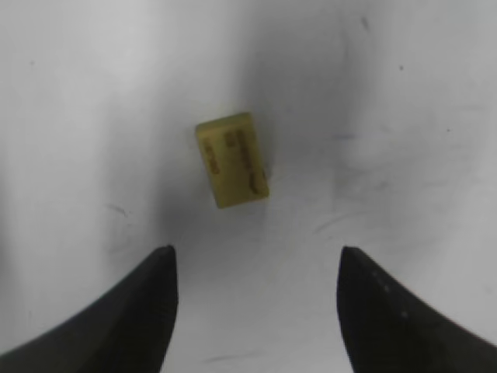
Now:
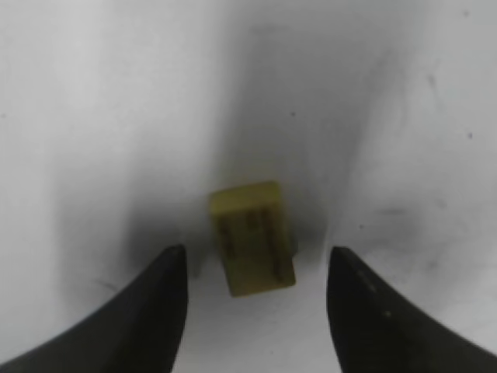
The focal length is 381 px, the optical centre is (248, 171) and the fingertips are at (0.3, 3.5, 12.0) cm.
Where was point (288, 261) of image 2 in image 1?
[261, 175]
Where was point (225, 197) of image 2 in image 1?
[208, 124]
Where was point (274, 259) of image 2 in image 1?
[249, 173]
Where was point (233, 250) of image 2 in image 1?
[216, 166]
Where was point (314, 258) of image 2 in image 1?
[283, 174]
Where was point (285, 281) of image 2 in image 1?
[260, 193]
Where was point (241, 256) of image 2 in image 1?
[222, 170]
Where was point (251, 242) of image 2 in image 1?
[230, 156]
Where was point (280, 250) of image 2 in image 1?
[254, 165]
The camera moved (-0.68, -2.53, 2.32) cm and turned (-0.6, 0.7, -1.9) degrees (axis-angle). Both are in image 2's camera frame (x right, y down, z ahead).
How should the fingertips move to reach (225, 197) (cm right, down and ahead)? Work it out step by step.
Match in image 1: (208, 124)
Lens distortion: small
Without the rotation = (208, 124) rotated by (0.6, -0.7, 1.9) degrees = (205, 118)
Disparity in y = 118 - 197 = -79 px
Pixels from centre = 118 - 171 = -53 px
Depth = (focal length * move down - pixels from centre * move ahead) / disparity = (381 * (-2.53) - (-53) * 2.32) / (-79) = (-963.93 - (-122.96)) / (-79) = -840.97 / (-79) = 10.6 cm
Right of the camera = (x - centre x) * depth / focal length = (225 - 248) * 10.6 / 381 = -0.6 cm
Down from the camera = (y - centre y) * depth / focal length = (197 - 171) * 10.6 / 381 = 0.7 cm
Offset = (right, down, depth) - fingertips = (-0.6, 0.7, 10.6) - (0.3, 3.5, 12.0) = (-0.9, -2.8, -1.4) cm
Between the fingers? no
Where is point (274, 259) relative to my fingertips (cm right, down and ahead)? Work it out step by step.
Match in image 1: (249, 173)
Lens distortion: small
Without the rotation = (249, 173) rotated by (0.6, -0.7, 1.9) degrees = (244, 169)
Disparity in y = 169 - 259 = -90 px
Pixels from centre = 169 - 171 = -2 px
Depth = (focal length * move down - pixels from centre * move ahead) / disparity = (381 * (-2.53) - (-2) * 2.32) / (-90) = (-963.93 - (-4.64)) / (-90) = -959.29 / (-90) = 10.7 cm
Right of the camera = (x - centre x) * depth / focal length = (274 - 248) * 10.7 / 381 = 0.7 cm
Down from the camera = (y - centre y) * depth / focal length = (259 - 171) * 10.7 / 381 = 2.5 cm
Offset = (right, down, depth) - fingertips = (0.7, 2.5, 10.7) - (0.3, 3.5, 12.0) = (0.4, -1.0, -1.3) cm
Between the fingers? maybe
